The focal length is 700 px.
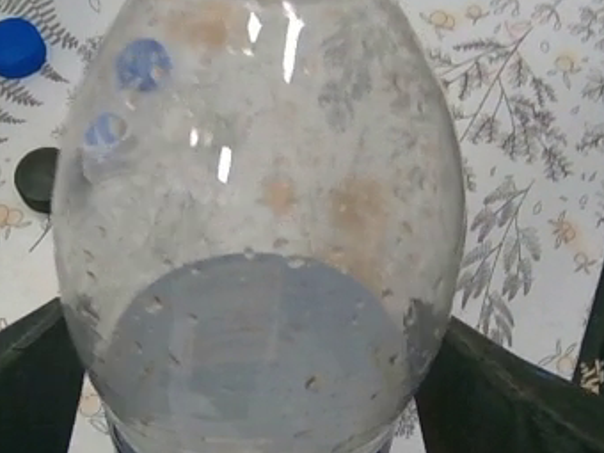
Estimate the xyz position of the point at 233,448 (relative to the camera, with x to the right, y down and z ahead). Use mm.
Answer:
(-10, 33, 103)

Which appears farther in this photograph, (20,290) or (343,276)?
(20,290)

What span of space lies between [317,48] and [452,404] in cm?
6.7

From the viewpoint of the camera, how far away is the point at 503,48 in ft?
1.231

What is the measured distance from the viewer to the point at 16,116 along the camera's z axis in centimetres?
34.1

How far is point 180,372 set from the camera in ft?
0.317

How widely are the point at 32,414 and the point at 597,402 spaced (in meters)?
0.086

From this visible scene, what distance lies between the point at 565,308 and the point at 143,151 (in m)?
0.279

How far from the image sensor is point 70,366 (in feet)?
0.443

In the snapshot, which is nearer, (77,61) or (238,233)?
(238,233)

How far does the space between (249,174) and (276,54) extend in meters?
0.015

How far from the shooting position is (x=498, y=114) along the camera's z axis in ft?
1.179

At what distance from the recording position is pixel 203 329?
93mm

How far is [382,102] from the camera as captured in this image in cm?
8.9

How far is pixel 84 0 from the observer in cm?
36.9

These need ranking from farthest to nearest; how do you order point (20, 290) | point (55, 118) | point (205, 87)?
point (55, 118)
point (20, 290)
point (205, 87)

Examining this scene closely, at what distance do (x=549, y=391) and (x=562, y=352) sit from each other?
0.235 meters

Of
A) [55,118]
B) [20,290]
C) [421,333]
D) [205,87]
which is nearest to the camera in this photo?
[205,87]

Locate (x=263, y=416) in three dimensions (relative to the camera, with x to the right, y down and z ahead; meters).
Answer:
(-0.006, 0.027, 0.100)

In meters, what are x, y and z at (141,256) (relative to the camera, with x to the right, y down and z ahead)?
(-0.021, 0.004, 0.091)

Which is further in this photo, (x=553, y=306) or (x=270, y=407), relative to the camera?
(x=553, y=306)

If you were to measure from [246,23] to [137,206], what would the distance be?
0.026 meters

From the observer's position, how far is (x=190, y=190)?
0.085 metres
